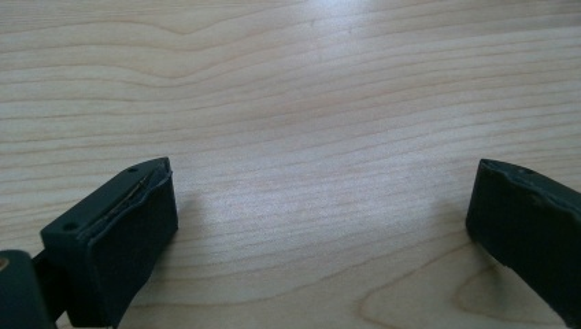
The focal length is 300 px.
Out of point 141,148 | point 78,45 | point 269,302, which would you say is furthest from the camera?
point 78,45

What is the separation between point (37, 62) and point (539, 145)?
20.9 centimetres

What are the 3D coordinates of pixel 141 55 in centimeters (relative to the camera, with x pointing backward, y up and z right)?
(-13.1, 4.8, -6.6)

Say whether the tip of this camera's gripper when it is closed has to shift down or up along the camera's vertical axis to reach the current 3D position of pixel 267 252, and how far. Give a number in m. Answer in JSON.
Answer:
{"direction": "down", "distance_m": 0.021}

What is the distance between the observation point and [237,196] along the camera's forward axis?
0.105 metres

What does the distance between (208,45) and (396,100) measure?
0.278 feet

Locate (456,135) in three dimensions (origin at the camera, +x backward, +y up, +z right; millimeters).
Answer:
(-113, 11, 64)

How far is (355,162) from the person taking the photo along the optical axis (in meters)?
0.109

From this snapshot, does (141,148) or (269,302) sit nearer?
(269,302)

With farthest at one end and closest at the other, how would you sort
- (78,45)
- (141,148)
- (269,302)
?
(78,45), (141,148), (269,302)

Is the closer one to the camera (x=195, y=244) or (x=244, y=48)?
(x=195, y=244)

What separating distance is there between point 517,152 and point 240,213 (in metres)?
0.104

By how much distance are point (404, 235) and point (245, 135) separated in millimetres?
67

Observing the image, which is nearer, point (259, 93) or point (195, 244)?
point (195, 244)

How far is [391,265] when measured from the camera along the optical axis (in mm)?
95

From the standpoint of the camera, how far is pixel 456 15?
138 millimetres

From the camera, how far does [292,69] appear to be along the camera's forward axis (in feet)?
0.415

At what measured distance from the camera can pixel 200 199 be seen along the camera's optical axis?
0.342 ft

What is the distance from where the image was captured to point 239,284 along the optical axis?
0.306ft

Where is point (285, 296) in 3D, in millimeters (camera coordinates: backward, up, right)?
(-92, -41, -2)

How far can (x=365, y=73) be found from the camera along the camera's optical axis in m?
0.125

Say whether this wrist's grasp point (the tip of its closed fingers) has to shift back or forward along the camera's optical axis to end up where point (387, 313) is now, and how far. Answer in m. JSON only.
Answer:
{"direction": "back", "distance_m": 0.024}

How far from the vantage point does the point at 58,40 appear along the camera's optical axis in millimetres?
135

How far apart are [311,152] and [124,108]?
78 mm

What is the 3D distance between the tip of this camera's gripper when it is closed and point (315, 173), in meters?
0.007

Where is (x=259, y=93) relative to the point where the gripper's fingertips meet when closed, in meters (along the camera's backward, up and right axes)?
(-0.008, 0.036, -0.022)

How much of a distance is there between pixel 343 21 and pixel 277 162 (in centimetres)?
7.7
